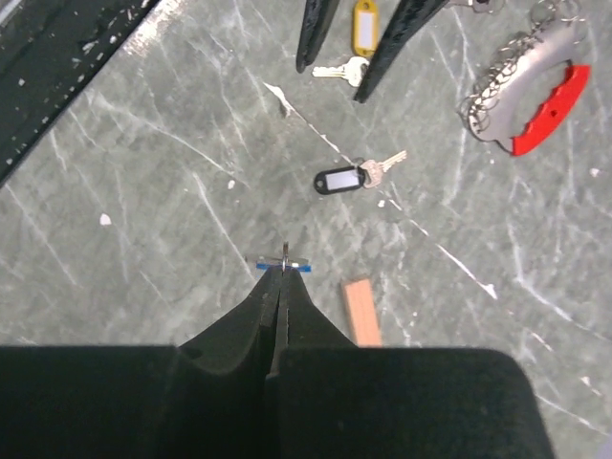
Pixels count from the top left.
[request] Tell me if pixel (605, 215) is farther away than pixel (83, 136).
(A) Yes
(B) No
[reply] (A)
[request] What's the depth to pixel (595, 201)?
(A) 47.0 cm
(B) 77.2 cm
(C) 126.8 cm
[reply] (A)
[request] Looking at this photo, what's the depth of pixel (298, 154)?
(A) 17.9 cm
(B) 36.9 cm
(C) 75.9 cm
[reply] (B)
[request] Estimate the camera's range to pixel (480, 172).
(A) 42.3 cm
(B) 26.3 cm
[reply] (A)
[request] Guess how far pixel (234, 286) is from the lens.
(A) 18.1 cm
(B) 37.2 cm
(C) 76.2 cm
[reply] (B)
